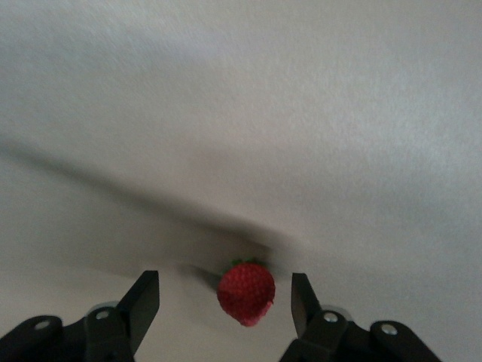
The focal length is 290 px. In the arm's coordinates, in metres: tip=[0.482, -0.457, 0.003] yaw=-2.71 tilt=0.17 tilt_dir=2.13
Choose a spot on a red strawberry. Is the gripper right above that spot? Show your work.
Red strawberry: pixel (246, 286)
Spot straight below the gripper: (225, 294)
Error right in the picture ≈ 0.011 m
Error up in the picture ≈ 0.012 m
Picture right, in the arm's axes = (cos(yaw), sin(yaw)) = (cos(-2.71), sin(-2.71)) = (-0.908, -0.418)
Picture up, in the arm's axes = (-sin(yaw), cos(yaw)) = (0.418, -0.908)
Move = error right × picture right + error up × picture up = 0.011 × (-0.908, -0.418) + 0.012 × (0.418, -0.908) = (-0.005, -0.015) m
Target = tip + move = (0.482, -0.457) + (-0.005, -0.015) = (0.477, -0.472) m
Distance to move = √((-0.005)² + (-0.015)²) = 0.016 m
Lined up (within 0.02 m)? 0.016 < 0.02, so yes
